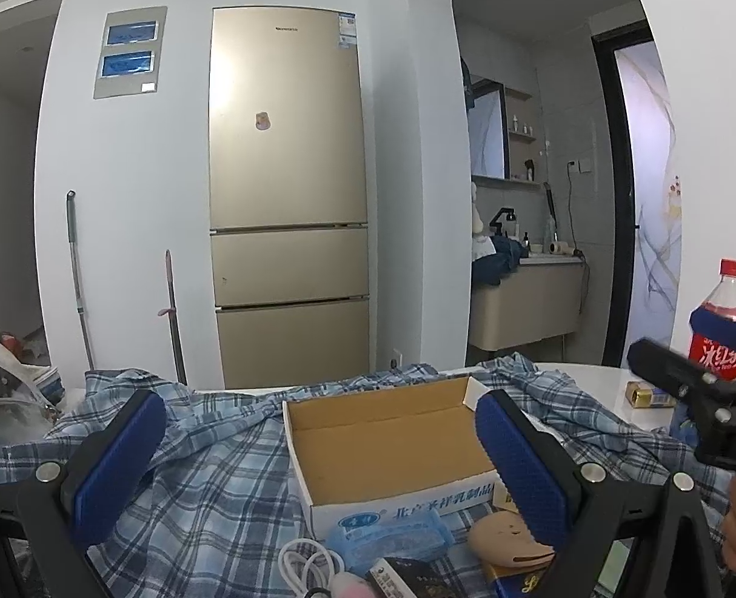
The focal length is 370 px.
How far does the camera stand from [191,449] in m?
0.338

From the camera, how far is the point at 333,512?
237 millimetres

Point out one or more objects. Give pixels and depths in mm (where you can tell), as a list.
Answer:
- blue plaid shirt (213, 481): 296 mm
- white cable (304, 560)
- blue tissue pack (383, 539): 217 mm
- dark small box (425, 597): 158 mm
- gold fridge (286, 190): 1136 mm

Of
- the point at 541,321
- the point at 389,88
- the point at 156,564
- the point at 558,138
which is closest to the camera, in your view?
the point at 156,564

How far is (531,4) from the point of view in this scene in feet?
5.003

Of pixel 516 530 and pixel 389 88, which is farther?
pixel 389 88

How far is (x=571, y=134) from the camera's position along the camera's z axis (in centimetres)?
190.3

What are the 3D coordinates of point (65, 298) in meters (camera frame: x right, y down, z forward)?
(-1.391, 0.014, 1.309)

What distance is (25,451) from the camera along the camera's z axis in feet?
0.664

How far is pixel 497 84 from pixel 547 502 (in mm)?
2351

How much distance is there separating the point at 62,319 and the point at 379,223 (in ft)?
5.354

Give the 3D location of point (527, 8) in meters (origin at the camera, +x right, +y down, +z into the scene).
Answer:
(1.030, -1.698, 1.579)

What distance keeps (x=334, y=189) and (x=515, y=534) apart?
1132 millimetres

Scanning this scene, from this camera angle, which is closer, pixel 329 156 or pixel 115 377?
pixel 115 377

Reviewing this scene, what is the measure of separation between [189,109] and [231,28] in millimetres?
554

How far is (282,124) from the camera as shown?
1088 mm

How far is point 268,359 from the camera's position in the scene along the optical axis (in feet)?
3.985

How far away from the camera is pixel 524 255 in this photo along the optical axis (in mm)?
1611
